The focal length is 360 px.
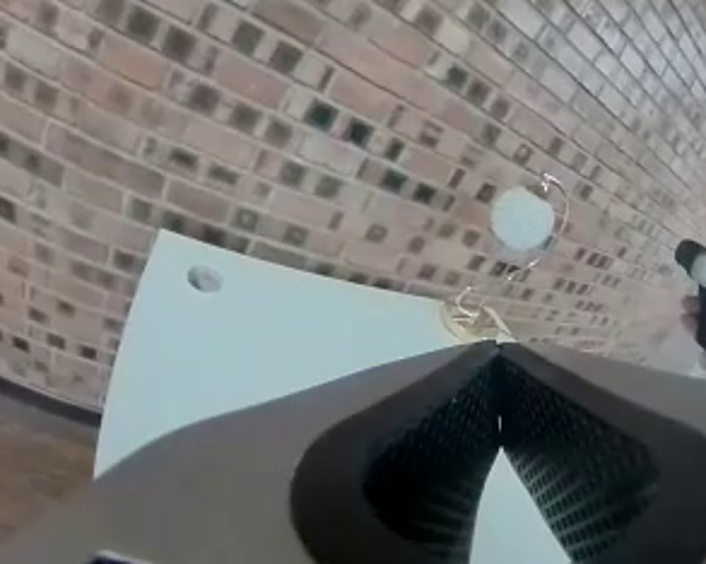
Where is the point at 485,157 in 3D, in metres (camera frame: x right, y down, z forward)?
(0.280, -0.264, 0.727)

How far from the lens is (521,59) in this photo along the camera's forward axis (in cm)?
58.4

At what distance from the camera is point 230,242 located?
0.77m

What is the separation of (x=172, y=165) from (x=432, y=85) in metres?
0.50

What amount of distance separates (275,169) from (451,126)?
352mm

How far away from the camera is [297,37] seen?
0.53 meters

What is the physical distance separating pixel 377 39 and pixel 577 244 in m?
0.84

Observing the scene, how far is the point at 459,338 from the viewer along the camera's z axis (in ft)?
2.70

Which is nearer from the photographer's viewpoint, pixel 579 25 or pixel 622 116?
pixel 579 25

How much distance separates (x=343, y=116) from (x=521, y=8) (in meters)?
0.42

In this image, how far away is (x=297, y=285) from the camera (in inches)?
29.03

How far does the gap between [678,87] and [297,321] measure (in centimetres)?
118.9

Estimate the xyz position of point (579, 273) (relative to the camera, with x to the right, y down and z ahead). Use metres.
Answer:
(0.725, 0.012, 1.063)

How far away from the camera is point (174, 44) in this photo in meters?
0.52

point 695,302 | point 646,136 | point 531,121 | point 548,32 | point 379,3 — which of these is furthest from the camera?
point 646,136

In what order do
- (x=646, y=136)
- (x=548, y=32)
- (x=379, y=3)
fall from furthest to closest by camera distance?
(x=646, y=136)
(x=548, y=32)
(x=379, y=3)

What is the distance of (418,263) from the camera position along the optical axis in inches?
34.71

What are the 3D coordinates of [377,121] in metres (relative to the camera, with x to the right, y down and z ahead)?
(0.032, -0.292, 0.644)

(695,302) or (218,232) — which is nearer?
(695,302)

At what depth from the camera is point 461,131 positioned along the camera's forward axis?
67.8 cm

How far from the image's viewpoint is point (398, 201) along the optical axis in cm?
76.3

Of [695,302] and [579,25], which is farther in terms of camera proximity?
[579,25]

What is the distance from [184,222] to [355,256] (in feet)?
1.15
